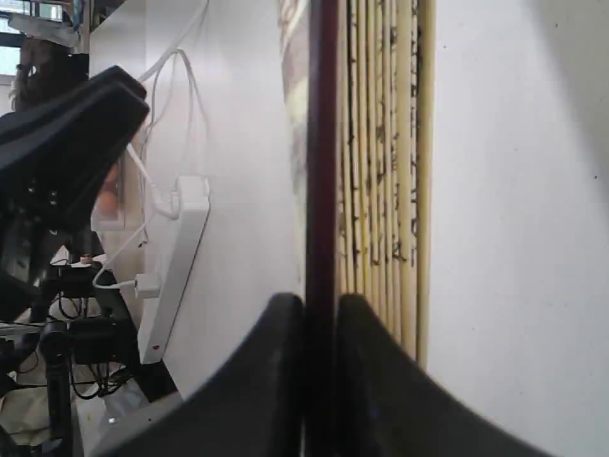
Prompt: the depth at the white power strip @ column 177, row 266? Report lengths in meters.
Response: About 0.750 m.

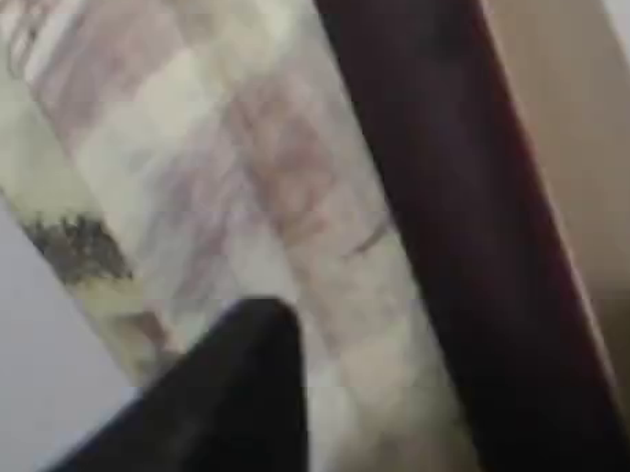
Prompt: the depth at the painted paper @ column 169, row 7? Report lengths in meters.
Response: About 0.133 m.

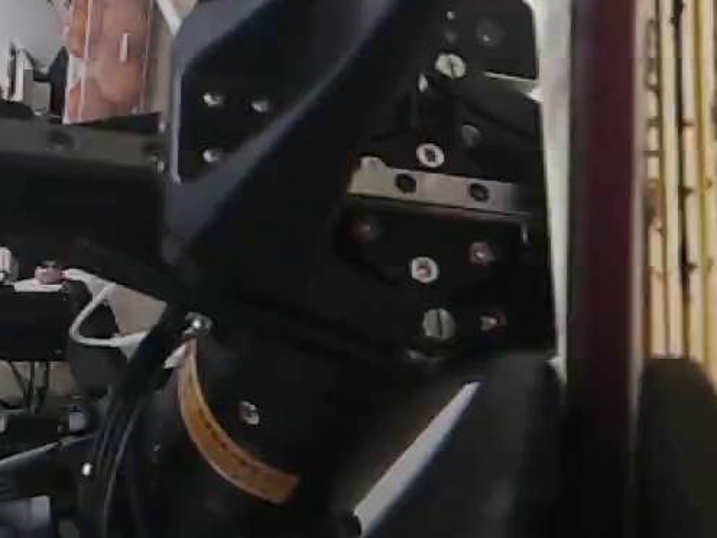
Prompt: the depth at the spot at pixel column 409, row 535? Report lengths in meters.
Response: About 0.086 m.

